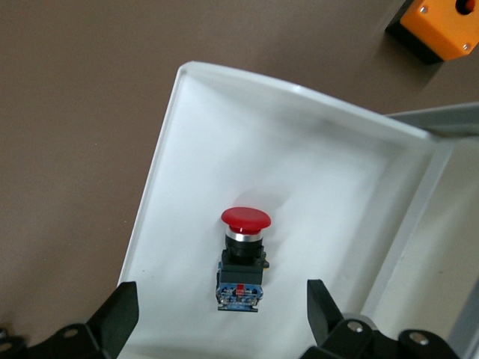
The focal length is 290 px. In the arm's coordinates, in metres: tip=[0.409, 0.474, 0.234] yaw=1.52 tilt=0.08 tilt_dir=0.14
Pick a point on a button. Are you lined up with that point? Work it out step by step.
Button: at (243, 258)
Going straight down, the gripper lands at: (225, 243)
Gap right in the picture ≈ 0.014 m
Gap up in the picture ≈ -0.010 m
Picture right, in the arm's axes = (cos(yaw), sin(yaw)) = (cos(1.52), sin(1.52)) = (0.051, 0.999)
Picture up, in the arm's axes = (-sin(yaw), cos(yaw)) = (-0.999, 0.051)
Move = gap right * picture right + gap up * picture up = 0.014 * (0.051, 0.999) + (-0.010) * (-0.999, 0.051) = (0.011, 0.013) m
Target = tip + move = (0.409, 0.474) + (0.011, 0.013) = (0.420, 0.487) m
Length of the move = sqrt(0.011^2 + 0.013^2) = 0.017 m
Lined up (within 0.02 m)? 0.017 < 0.02, so yes
